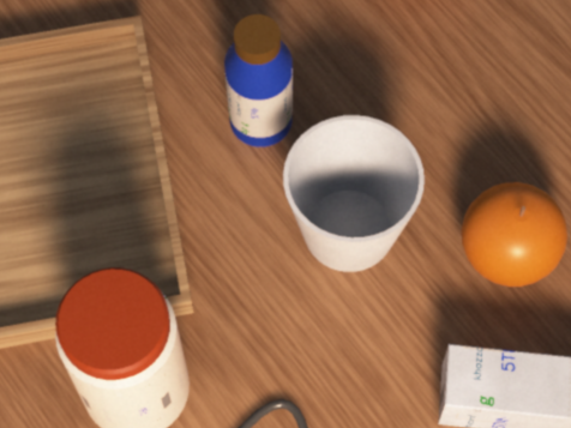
In camera coordinates, the cup at pixel 353,190 has a depth of 94.7 cm.
The estimated distance from the bottle at pixel 259,82 to the cup at pixel 353,190 is 11.1 cm.
In camera coordinates, the spot at pixel 368,61 has a depth of 99.4 cm.
Comparing the spot at pixel 80,228 and the jar at pixel 122,351, the smaller distance from the camera belongs to the jar at pixel 122,351.
A straight line from the spot at pixel 296,206 to the spot at pixel 269,48 would be 10.4 cm long.
From where the picture was taken, the bottle at pixel 259,82 is about 88.8 cm away.
The distance from the camera to the spot at pixel 343,200 is 94.4 cm.
